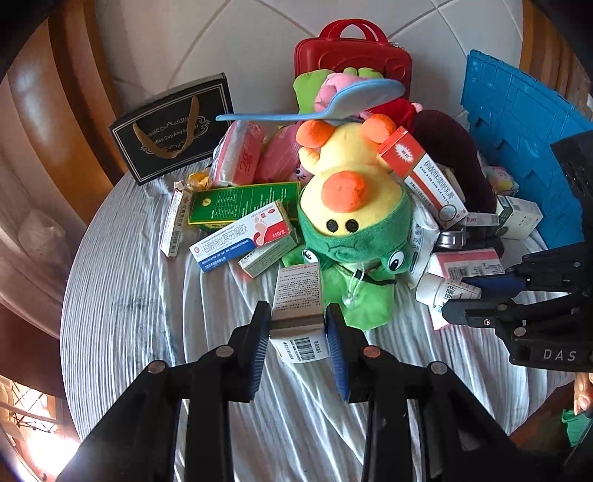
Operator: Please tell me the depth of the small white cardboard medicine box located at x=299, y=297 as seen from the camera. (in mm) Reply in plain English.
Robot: 132 mm or so.
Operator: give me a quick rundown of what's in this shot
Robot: Black grippers are working over a table with a silvery cloth, piled with medicine-style boxes, plush toys, a black gift bag or box, a red case and a blue crate.
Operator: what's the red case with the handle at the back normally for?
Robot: carrying and storing small items
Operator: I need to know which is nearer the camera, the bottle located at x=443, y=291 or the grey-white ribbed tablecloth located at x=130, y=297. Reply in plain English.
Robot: The bottle, I think.
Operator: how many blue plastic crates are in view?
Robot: just one
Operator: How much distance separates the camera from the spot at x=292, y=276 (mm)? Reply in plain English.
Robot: The camera is 150 mm from the spot at x=292, y=276.
